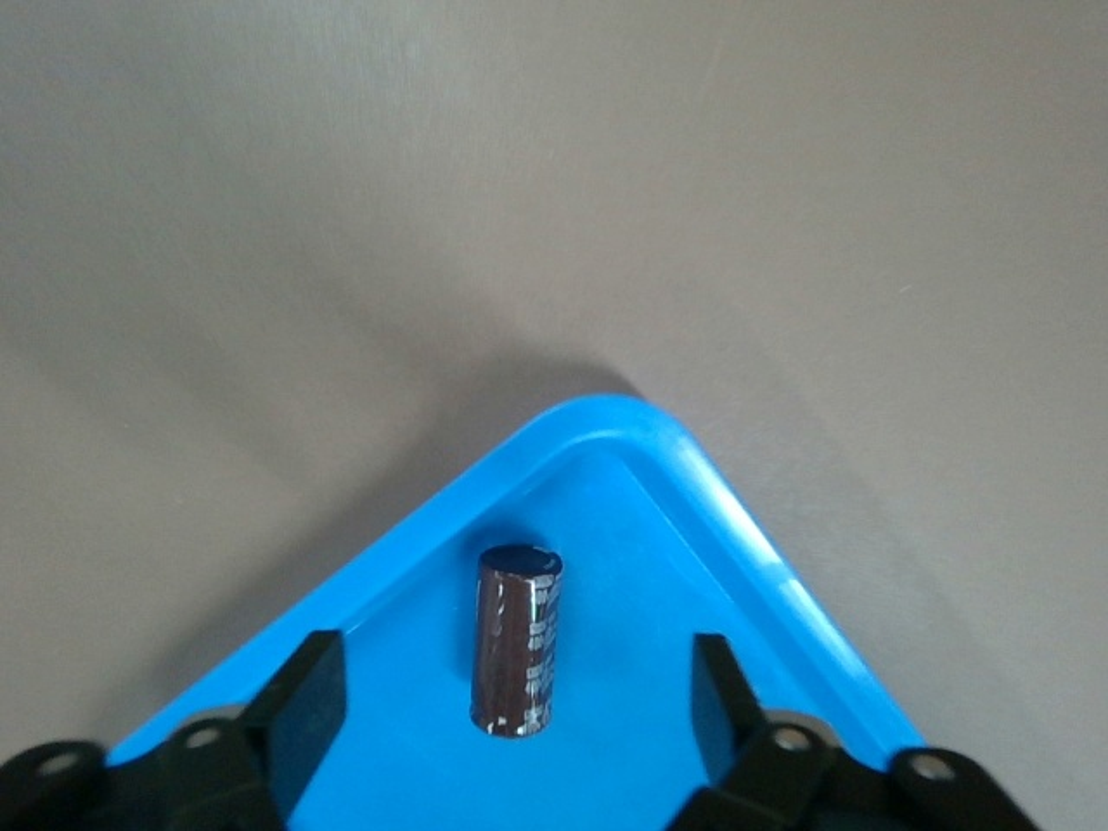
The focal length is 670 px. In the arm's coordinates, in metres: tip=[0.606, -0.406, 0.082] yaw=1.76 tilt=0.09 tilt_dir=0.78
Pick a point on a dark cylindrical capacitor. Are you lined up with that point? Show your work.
Dark cylindrical capacitor: at (516, 639)
Where the gripper would land: (519, 583)
Gap right in the image: about -0.001 m
Gap up in the image: about -0.020 m
Image right, in the arm's axes = (cos(yaw), sin(yaw)) = (cos(1.76), sin(1.76)) = (-0.188, 0.982)
Image up, in the arm's axes = (-sin(yaw), cos(yaw)) = (-0.982, -0.188)
Move = gap right * image right + gap up * image up = -0.001 * (-0.188, 0.982) + (-0.020) * (-0.982, -0.188) = (0.020, 0.003) m
Target = tip + move = (0.606, -0.406) + (0.020, 0.003) = (0.626, -0.403) m
Length of the move = sqrt(0.020^2 + 0.003^2) = 0.02022 m
Lined up (within 0.02 m)? 0.02022 >= 0.02, so no
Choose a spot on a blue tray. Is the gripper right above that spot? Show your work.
Blue tray: at (624, 425)
Where the gripper would land: (519, 583)
Gap right in the image: about 0.035 m
Gap up in the image: about 0.053 m
Image right, in the arm's axes = (cos(yaw), sin(yaw)) = (cos(1.76), sin(1.76)) = (-0.188, 0.982)
Image up, in the arm's axes = (-sin(yaw), cos(yaw)) = (-0.982, -0.188)
Move = gap right * image right + gap up * image up = 0.035 * (-0.188, 0.982) + 0.053 * (-0.982, -0.188) = (-0.059, 0.024) m
Target = tip + move = (0.606, -0.406) + (-0.059, 0.024) = (0.547, -0.382) m
Length of the move = sqrt((-0.059)^2 + 0.024^2) = 0.064 m
Lined up (within 0.02 m)? 0.064 >= 0.02, so no
